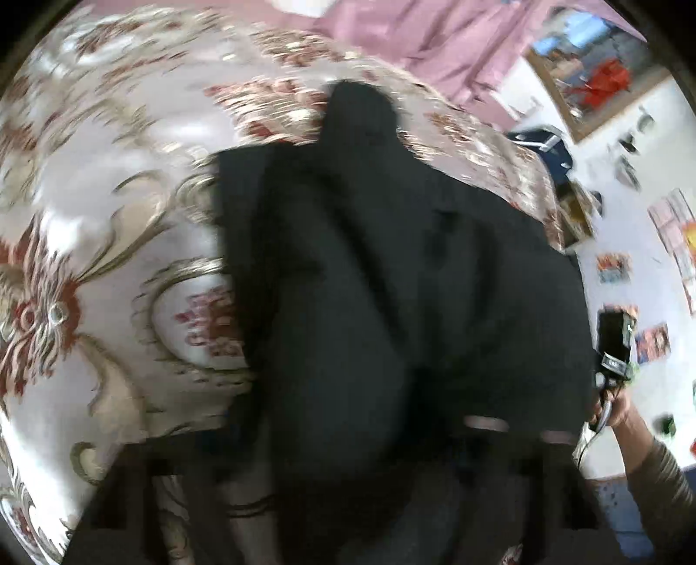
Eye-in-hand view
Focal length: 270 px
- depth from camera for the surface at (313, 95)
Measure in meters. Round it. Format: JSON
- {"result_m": 0.22}
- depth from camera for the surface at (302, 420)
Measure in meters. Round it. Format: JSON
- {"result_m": 0.08}
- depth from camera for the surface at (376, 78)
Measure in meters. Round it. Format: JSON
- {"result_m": 0.44}
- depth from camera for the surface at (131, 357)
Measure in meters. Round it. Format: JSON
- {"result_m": 0.08}
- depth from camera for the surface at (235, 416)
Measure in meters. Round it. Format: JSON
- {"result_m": 0.09}
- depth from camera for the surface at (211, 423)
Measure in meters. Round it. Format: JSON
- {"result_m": 0.09}
